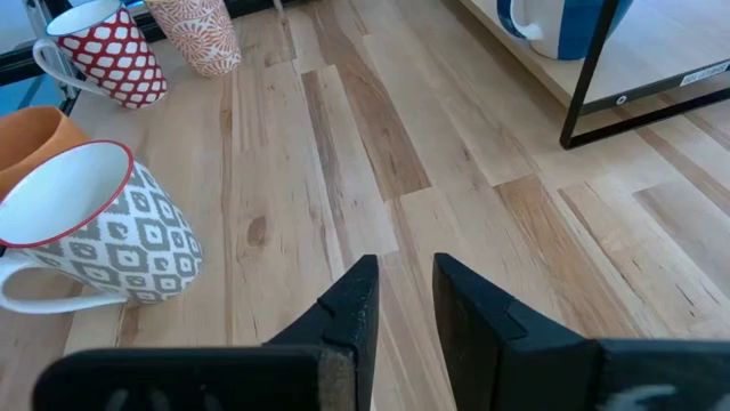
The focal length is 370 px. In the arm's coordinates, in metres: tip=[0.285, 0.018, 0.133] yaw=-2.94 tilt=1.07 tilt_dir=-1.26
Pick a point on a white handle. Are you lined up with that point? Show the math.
White handle: pixel (16, 262)
Where the gripper would land if lowered vertically: (435, 392)
Offset right in the image ≈ -0.223 m
Offset up in the image ≈ 0.052 m
Image right, in the arm's axes = (cos(yaw), sin(yaw)) = (cos(-2.94), sin(-2.94)) = (-0.980, -0.200)
Image up, in the arm's axes = (-sin(yaw), cos(yaw)) = (0.200, -0.980)
Move = offset right × image right + offset up × image up = -0.223 × (-0.980, -0.200) + 0.052 × (0.200, -0.980) = (0.229, -0.006) m
Goal = tip + move = (0.285, 0.018) + (0.229, -0.006) = (0.514, 0.012) m
Distance to move = √(0.229² + (-0.006)²) = 0.229 m
Lined up (within 0.02 m)? 0.229 ≥ 0.02, so no
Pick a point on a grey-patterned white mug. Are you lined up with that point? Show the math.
Grey-patterned white mug: pixel (95, 224)
Where the gripper would land if lowered vertically: (435, 392)
Offset right in the image ≈ -0.179 m
Offset up in the image ≈ 0.069 m
Image right, in the arm's axes = (cos(yaw), sin(yaw)) = (cos(-2.94), sin(-2.94)) = (-0.980, -0.200)
Image up, in the arm's axes = (-sin(yaw), cos(yaw)) = (0.200, -0.980)
Move = offset right × image right + offset up × image up = -0.179 × (-0.980, -0.200) + 0.069 × (0.200, -0.980) = (0.189, -0.032) m
Goal = tip + move = (0.285, 0.018) + (0.189, -0.032) = (0.474, -0.014) m
Distance to move = √(0.189² + (-0.032)²) = 0.192 m
Lined up (within 0.02 m)? 0.192 ≥ 0.02, so no
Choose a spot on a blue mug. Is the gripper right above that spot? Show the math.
Blue mug: pixel (559, 30)
Where the gripper would land if lowered vertically: (435, 392)
Offset right in the image ≈ 0.125 m
Offset up in the image ≈ 0.234 m
Image right, in the arm's axes = (cos(yaw), sin(yaw)) = (cos(-2.94), sin(-2.94)) = (-0.980, -0.200)
Image up, in the arm's axes = (-sin(yaw), cos(yaw)) = (0.200, -0.980)
Move = offset right × image right + offset up × image up = 0.125 × (-0.980, -0.200) + 0.234 × (0.200, -0.980) = (-0.076, -0.254) m
Goal = tip + move = (0.285, 0.018) + (-0.076, -0.254) = (0.209, -0.236) m
Distance to move = √((-0.076)² + (-0.254)²) = 0.265 m
Lined up (within 0.02 m)? 0.265 ≥ 0.02, so no
